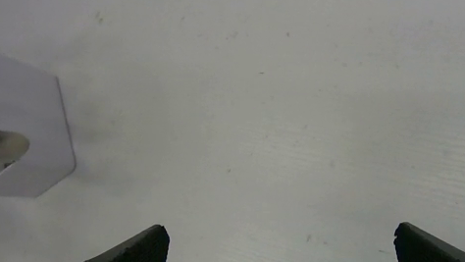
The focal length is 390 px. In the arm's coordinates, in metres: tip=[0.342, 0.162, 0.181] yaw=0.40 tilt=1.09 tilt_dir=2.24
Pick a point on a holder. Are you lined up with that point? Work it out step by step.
Holder: at (23, 123)
Spot straight below the gripper: (382, 229)
Error right in the picture ~ -0.372 m
Error up in the picture ~ 0.117 m
Picture right, in the arm's axes = (cos(yaw), sin(yaw)) = (cos(0.40), sin(0.40)) = (0.921, 0.389)
Picture up, in the arm's axes = (-sin(yaw), cos(yaw)) = (-0.389, 0.921)
Move = error right * picture right + error up * picture up = -0.372 * (0.921, 0.389) + 0.117 * (-0.389, 0.921) = (-0.388, -0.037) m
Target = tip + move = (0.342, 0.162) + (-0.388, -0.037) = (-0.046, 0.125) m
Length of the move = sqrt((-0.388)**2 + (-0.037)**2) = 0.390 m
Lined up (within 0.02 m)? 0.390 >= 0.02, so no
